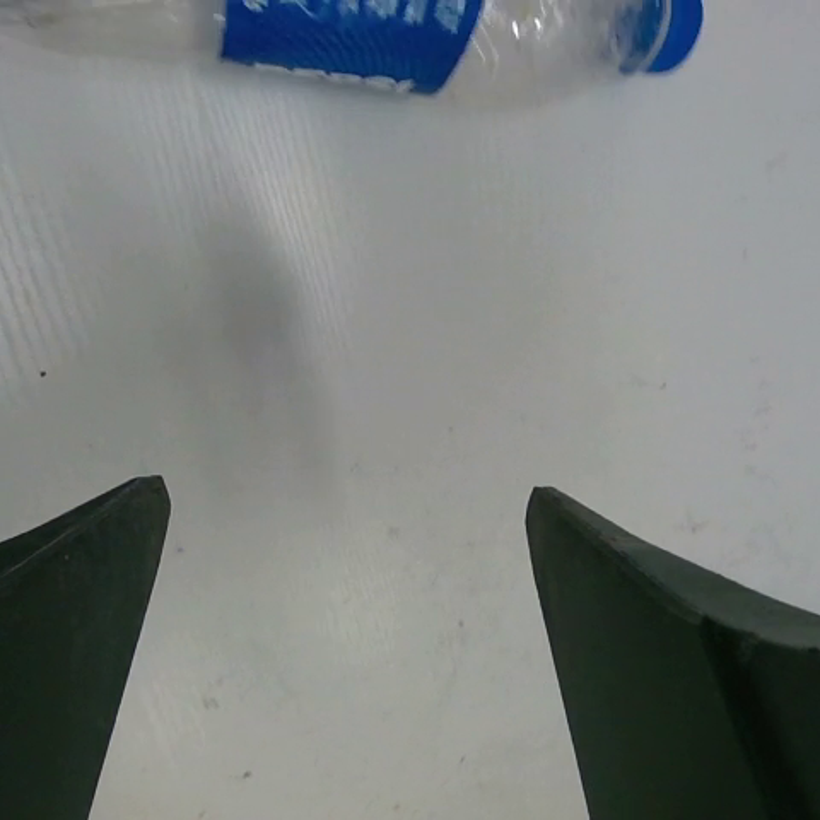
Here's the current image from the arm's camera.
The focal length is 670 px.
Q1. Is the blue Pepsi label positioned more than 0.02 m off the gripper's forward line of sight? (Y/N)
A1. Y

Q2. Relative to the gripper, is the bottle on the right or the left in this photo?
A2. right

Q3. Would 0.3 m of travel straight ahead put the fingertips further forward than the blue Pepsi label? (Y/N)
A3. Y

